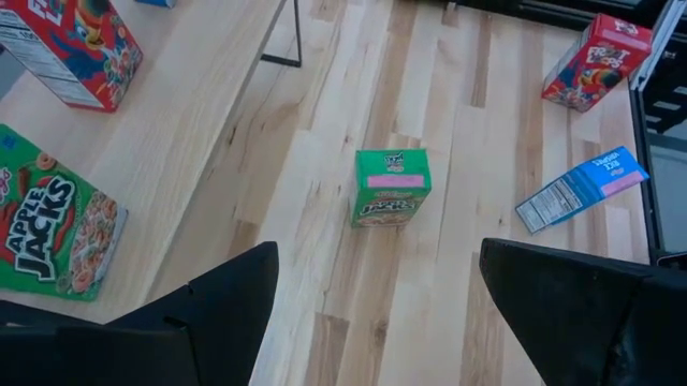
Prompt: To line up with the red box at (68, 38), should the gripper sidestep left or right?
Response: Left.

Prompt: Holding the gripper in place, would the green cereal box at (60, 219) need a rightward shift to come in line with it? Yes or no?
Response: Yes.

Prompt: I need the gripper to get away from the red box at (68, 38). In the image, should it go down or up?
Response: Down.

